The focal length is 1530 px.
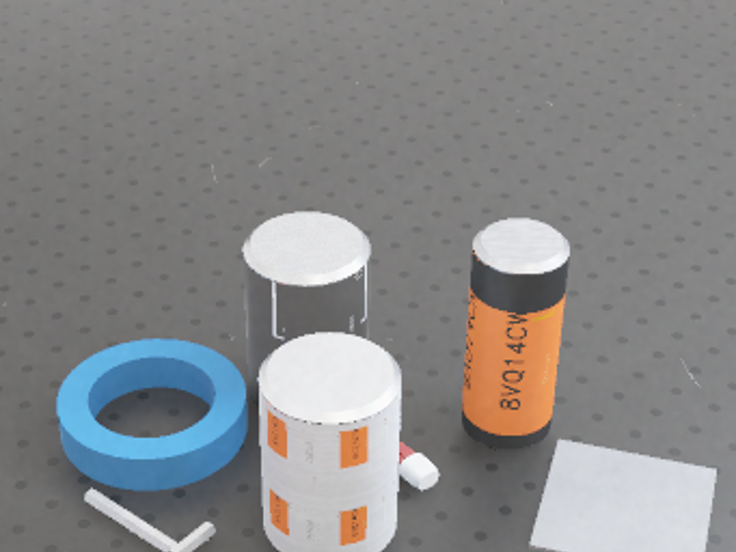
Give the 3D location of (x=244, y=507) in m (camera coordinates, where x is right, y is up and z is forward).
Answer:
(-0.070, -0.131, 0.864)

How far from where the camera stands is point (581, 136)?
1213mm

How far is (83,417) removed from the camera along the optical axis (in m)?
0.889

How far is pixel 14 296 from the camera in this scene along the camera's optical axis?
1.027m

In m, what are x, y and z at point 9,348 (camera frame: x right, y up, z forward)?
(-0.232, -0.047, 0.981)

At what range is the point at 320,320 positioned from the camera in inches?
34.45

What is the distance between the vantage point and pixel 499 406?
884mm

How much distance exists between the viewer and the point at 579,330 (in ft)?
3.298

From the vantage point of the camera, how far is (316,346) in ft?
2.649

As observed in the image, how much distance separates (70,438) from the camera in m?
0.879
